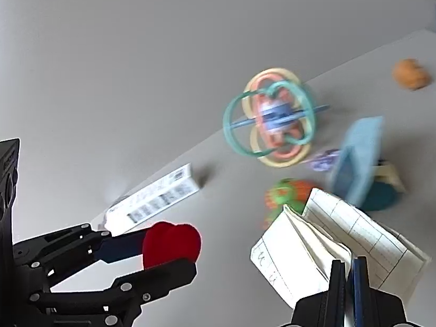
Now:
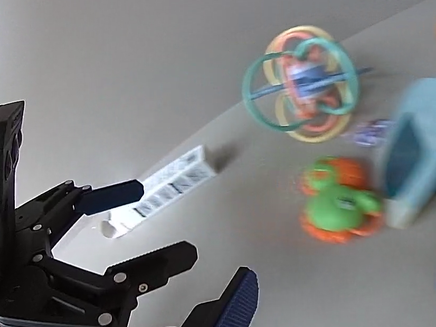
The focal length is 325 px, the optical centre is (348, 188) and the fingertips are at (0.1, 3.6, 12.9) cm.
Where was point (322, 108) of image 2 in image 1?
[288, 138]
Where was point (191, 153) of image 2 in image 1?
[179, 171]
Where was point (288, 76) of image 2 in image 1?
[259, 112]
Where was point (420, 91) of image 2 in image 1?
[359, 128]
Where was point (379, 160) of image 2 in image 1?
[329, 183]
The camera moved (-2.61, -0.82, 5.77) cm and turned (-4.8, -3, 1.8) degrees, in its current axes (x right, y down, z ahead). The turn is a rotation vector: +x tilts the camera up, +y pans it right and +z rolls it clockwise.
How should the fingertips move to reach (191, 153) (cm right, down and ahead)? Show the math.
Match in image 1: (179, 171)
Lens distortion: too large to triangulate
Estimated depth ≈ 30.9 cm
Right of the camera ≈ -16.3 cm
Down from the camera ≈ -3.6 cm
Offset = (right, down, depth) − fingertips = (-16.3, -3.6, 30.9) − (0.1, 3.6, 12.9) = (-16.4, -7.2, 18.0) cm
Between the fingers? no
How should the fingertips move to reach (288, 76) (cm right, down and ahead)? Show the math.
Match in image 1: (259, 112)
Lens distortion: too large to triangulate
Estimated depth ≈ 26.7 cm
Right of the camera ≈ -5.2 cm
Down from the camera ≈ -9.7 cm
Offset = (right, down, depth) − fingertips = (-5.2, -9.7, 26.7) − (0.1, 3.6, 12.9) = (-5.3, -13.3, 13.8) cm
Between the fingers? no
